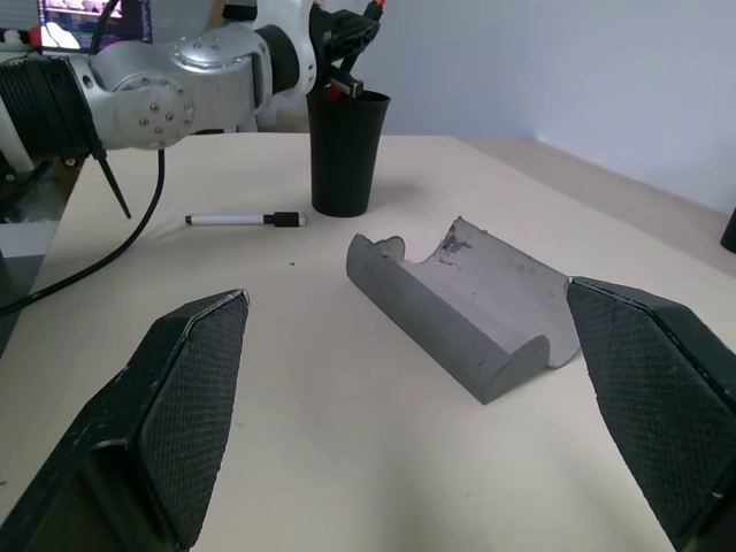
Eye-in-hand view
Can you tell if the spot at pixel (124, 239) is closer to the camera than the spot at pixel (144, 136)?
No.

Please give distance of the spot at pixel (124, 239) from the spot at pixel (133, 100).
roughly 13.9 cm

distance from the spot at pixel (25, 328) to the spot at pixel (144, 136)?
~14.0 cm

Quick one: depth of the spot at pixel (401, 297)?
I'd estimate 30.5 cm.

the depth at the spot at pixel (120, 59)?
I'd say 27.6 cm.

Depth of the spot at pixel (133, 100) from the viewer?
It's about 27.7 cm away.

